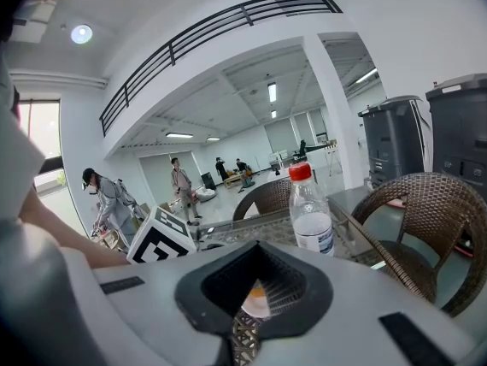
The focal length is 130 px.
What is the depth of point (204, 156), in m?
5.412
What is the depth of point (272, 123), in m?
4.873
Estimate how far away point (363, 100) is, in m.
3.945
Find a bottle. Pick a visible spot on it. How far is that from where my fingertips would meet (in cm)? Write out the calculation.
Where the fingertips would meet: pixel (251, 236), depth ≈ 10.7 cm
Bottle: pixel (309, 212), depth ≈ 16.8 cm
Forward = object depth - fingertip depth = 16.8 - 10.7 = 6.1 cm
Right of the fingertips ≈ 7.6 cm
Down from the fingertips ≈ -0.2 cm
Distance = √(forward² + right² + down²) = √(6.1² + 7.6² + (-0.2)²) = 9.7 cm
